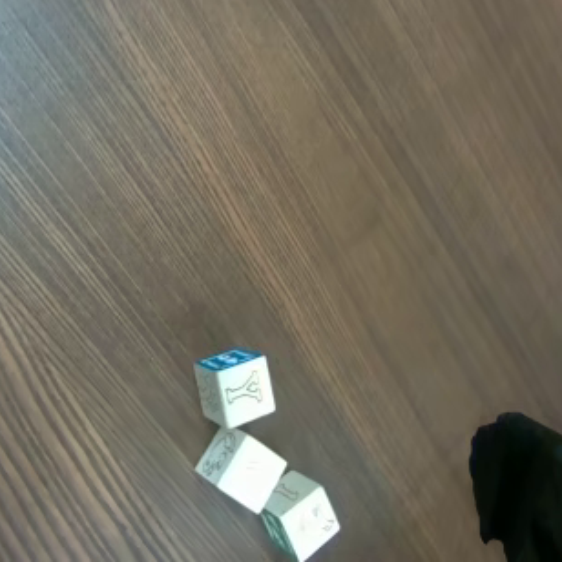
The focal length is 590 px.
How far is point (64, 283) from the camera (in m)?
0.29
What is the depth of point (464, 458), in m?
0.41
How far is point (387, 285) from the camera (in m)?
0.39
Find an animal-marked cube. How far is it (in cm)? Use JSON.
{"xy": [232, 378], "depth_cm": 29.8}
